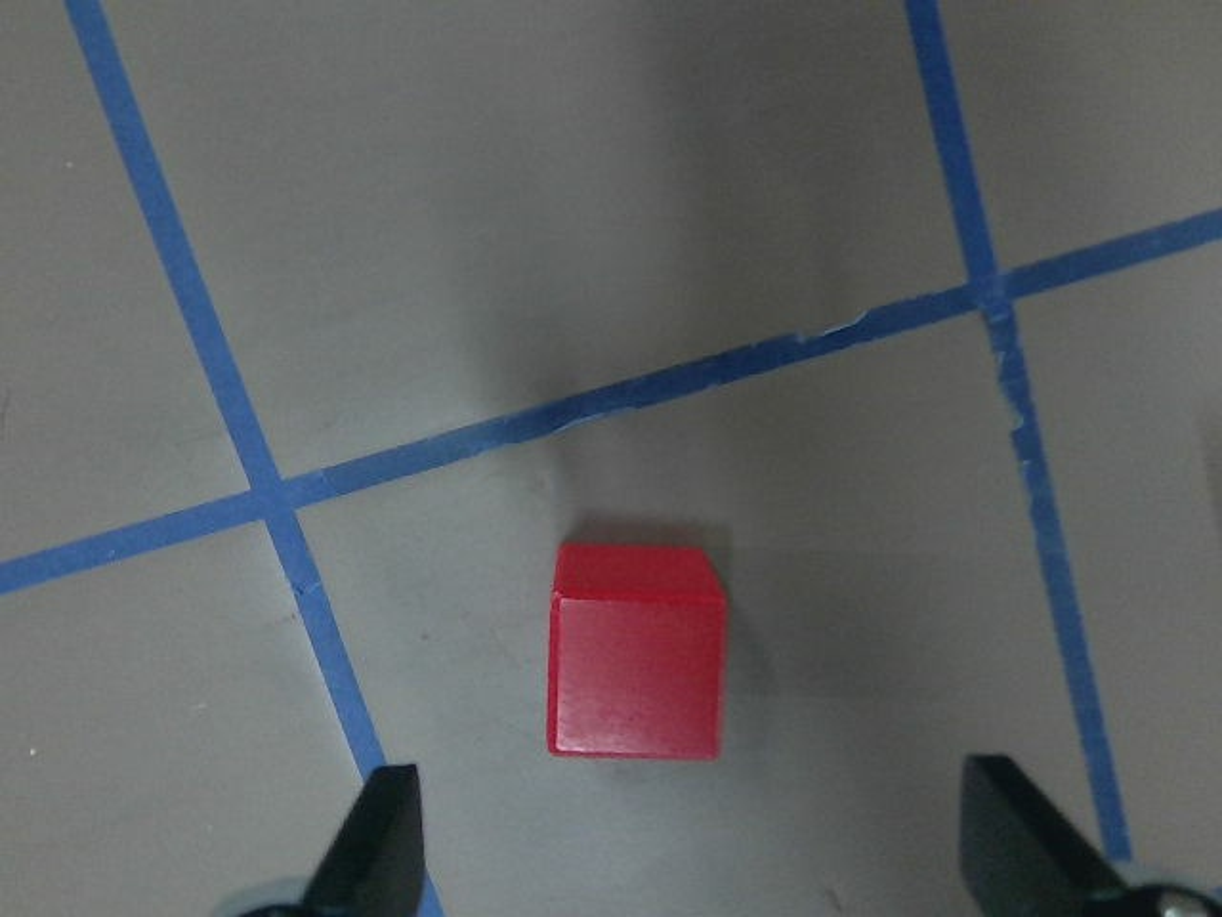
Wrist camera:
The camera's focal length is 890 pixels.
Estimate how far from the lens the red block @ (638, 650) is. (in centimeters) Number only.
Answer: 23.6
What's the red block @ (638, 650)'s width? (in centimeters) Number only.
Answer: 4.7
